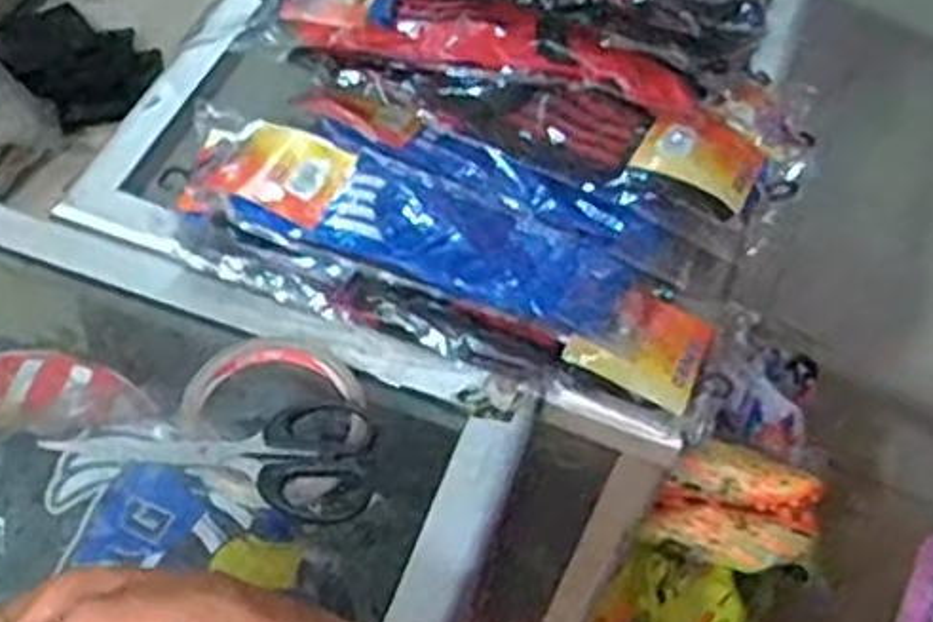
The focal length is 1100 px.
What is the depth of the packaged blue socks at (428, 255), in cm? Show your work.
Edge pixels: (201, 146), (709, 357)
Actual size across the view ≈ 29.7 cm
Size in the image = √((709 - 201)² + (357 - 146)²) = 550 px
Distance = focal length × actual size / size in the image = 1100 × 29.7 / 550 = 59.4 cm
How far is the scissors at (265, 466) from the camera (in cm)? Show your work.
Edge pixels: (44, 444), (376, 444)
Actual size across the view ≈ 15.4 cm
Size in the image = 376 - 44 = 332 px
Distance = focal length × actual size / size in the image = 1100 × 15.4 / 332 = 51.0 cm
